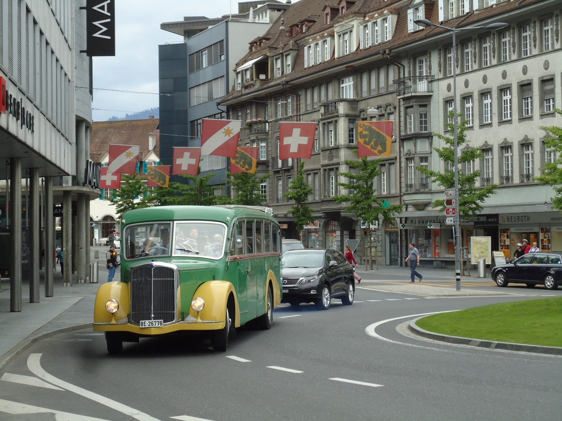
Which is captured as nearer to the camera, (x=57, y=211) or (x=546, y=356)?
(x=546, y=356)

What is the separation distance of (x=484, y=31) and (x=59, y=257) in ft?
99.5

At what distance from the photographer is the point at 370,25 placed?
62.3 metres

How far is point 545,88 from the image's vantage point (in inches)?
1874

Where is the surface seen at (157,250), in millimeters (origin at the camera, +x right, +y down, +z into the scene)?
(-2040, 654, 15062)

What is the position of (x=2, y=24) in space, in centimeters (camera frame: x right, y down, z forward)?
(-541, -361, 1769)

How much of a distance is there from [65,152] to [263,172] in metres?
47.1

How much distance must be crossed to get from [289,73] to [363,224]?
2286cm

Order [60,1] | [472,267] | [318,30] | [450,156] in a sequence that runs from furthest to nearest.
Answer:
[318,30], [472,267], [450,156], [60,1]

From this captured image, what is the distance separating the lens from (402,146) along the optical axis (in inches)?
2285

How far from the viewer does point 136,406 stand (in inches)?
374

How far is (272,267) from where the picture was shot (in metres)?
19.5

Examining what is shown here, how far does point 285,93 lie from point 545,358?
2394 inches

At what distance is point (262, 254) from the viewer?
18.3 m

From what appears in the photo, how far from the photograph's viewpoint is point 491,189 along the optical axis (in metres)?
45.5

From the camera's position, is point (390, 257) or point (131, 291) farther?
point (390, 257)

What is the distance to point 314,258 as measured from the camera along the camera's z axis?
82.0 ft

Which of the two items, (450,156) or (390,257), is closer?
(450,156)

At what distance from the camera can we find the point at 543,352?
45.5ft

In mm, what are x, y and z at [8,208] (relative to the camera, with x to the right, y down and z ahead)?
(-9368, -72, 31344)

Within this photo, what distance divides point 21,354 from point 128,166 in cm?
2607

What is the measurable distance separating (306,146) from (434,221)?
22.7m

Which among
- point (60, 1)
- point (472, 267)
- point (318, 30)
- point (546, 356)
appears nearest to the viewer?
point (546, 356)
